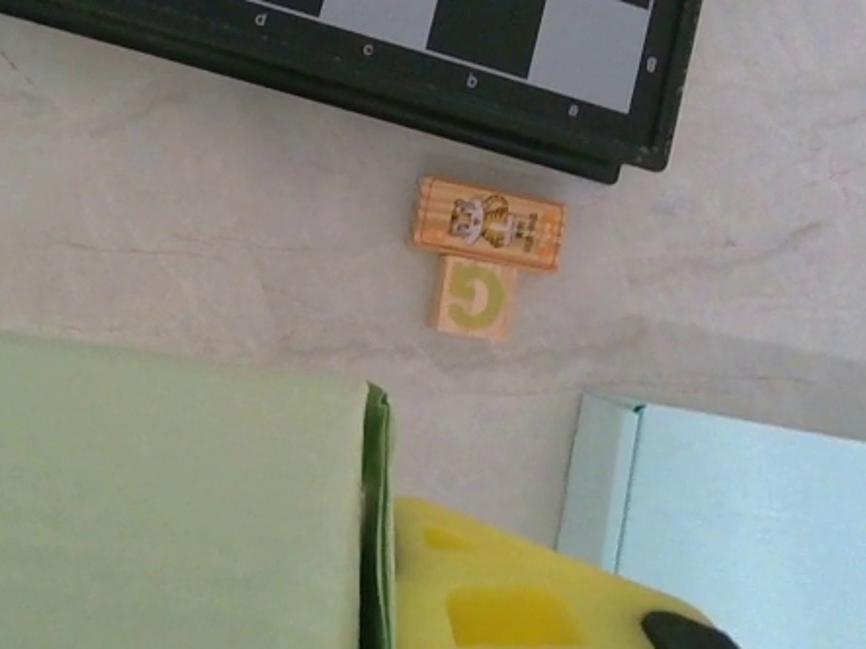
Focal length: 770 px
Q: Taking the gripper as zero, is the wooden block at (x=477, y=223)'s sideways error toward the camera's right or left?
A: left B: right
A: B
Q: Suppose a fan blew on the pale blue box at (x=822, y=548) from the side that faces the centre of the picture. Which way would it get pushed, right or left?
A: left B: right
A: B
